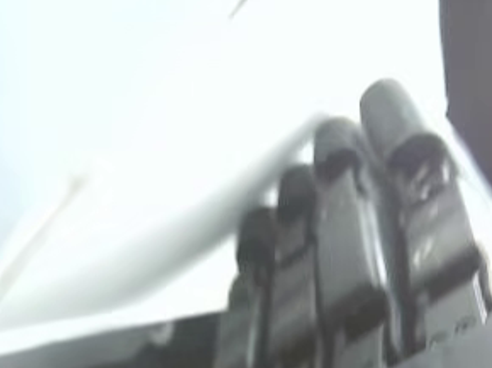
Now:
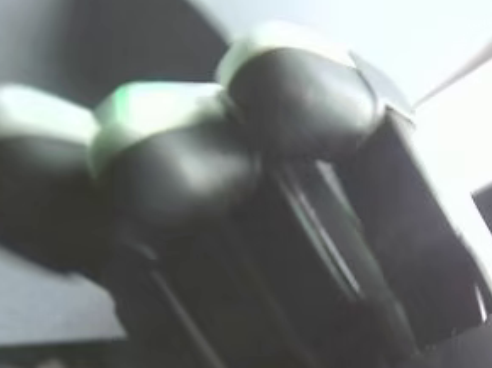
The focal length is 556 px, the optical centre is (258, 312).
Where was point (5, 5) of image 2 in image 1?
out of view
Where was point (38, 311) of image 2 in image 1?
out of view
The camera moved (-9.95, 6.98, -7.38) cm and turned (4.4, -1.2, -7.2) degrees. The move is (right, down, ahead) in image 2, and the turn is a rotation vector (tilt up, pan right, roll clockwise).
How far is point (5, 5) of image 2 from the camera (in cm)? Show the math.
In image 1: out of view, so can't triangulate
Estimated depth: about 26.3 cm
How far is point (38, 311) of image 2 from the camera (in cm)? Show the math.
In image 1: out of view, so can't triangulate
Estimated depth: about 53.0 cm
